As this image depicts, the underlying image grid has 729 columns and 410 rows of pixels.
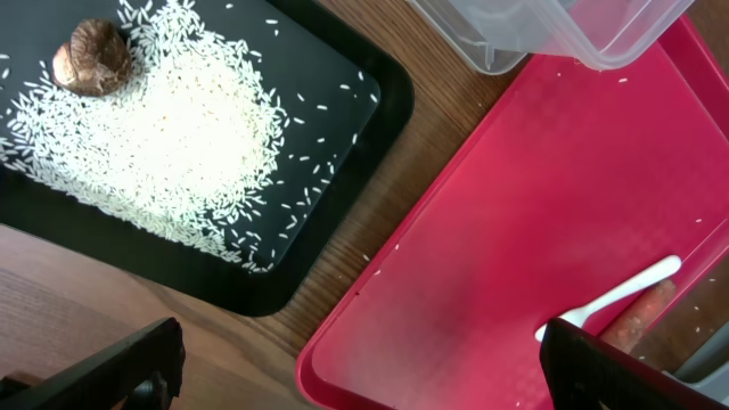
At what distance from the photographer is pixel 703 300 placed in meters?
0.401

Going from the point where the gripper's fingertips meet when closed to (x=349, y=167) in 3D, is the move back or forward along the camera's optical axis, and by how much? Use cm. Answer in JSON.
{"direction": "forward", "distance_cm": 16.4}

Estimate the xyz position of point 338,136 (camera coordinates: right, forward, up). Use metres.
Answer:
(-0.018, 0.253, 0.048)

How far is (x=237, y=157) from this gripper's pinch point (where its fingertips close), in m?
0.182

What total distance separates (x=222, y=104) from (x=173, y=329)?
173 mm

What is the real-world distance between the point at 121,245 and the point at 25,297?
85 mm

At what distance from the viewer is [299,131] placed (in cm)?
24.6

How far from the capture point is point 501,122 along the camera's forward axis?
0.274 meters

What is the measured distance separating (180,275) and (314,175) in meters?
0.112

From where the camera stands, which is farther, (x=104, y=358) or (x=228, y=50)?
(x=228, y=50)

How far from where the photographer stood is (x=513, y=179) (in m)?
0.293

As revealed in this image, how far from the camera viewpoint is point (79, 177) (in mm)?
228

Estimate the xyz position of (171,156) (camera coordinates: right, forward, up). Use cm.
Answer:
(-12.3, 23.4, 3.2)

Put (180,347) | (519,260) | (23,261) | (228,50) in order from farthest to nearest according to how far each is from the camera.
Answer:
(519,260), (23,261), (228,50), (180,347)

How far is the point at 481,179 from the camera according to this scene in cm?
28.7

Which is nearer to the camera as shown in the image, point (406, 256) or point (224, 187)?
point (224, 187)

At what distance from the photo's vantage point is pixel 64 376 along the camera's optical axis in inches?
2.51

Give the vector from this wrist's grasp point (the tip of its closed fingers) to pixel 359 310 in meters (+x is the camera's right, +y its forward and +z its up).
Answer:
(-0.004, 0.213, -0.053)

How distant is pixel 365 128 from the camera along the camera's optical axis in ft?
0.835

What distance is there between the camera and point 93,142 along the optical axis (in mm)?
223

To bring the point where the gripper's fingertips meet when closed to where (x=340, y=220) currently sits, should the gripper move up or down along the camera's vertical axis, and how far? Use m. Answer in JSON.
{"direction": "up", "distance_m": 0.024}

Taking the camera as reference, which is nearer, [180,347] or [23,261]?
[180,347]

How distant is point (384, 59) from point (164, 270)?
0.196 m

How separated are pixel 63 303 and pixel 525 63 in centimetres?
36.9

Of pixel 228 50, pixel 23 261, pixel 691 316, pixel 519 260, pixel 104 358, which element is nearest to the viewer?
pixel 104 358

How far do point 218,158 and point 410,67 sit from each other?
0.141 m

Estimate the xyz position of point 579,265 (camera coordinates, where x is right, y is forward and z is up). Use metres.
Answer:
(0.199, 0.342, -0.055)
